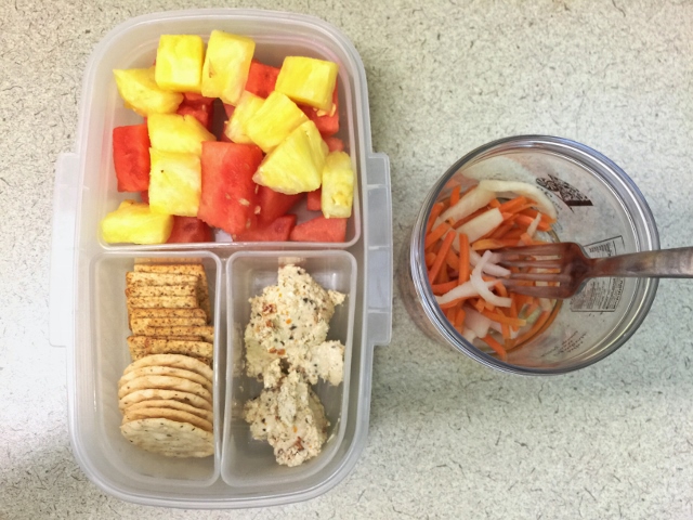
What is the longest dimension of the square seasoned cracker seen at (169,348) (centimeters)? Leave out the unit.
Answer: 4
What is the longest measurement of the watermelon chunk seen at (229,185) (centimeters)? Leave out the unit.
Answer: 4
Compute the real length of the shredded orange carrot seen at (441,255). Give it in centimeters. Leave out the unit.
Answer: 3
